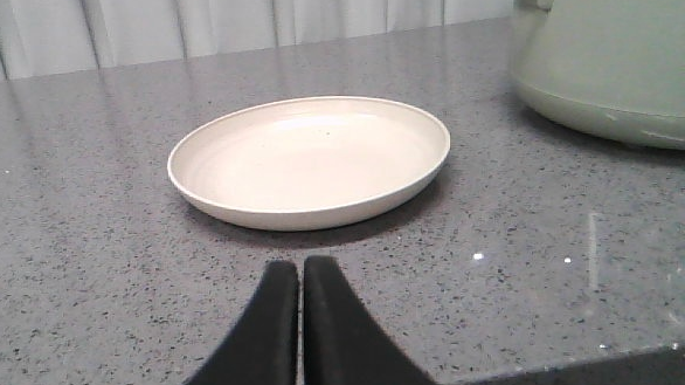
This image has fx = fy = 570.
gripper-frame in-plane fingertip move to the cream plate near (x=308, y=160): 1.4 cm to the right, then 8.3 cm down.
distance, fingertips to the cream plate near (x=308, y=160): 29.9 cm.
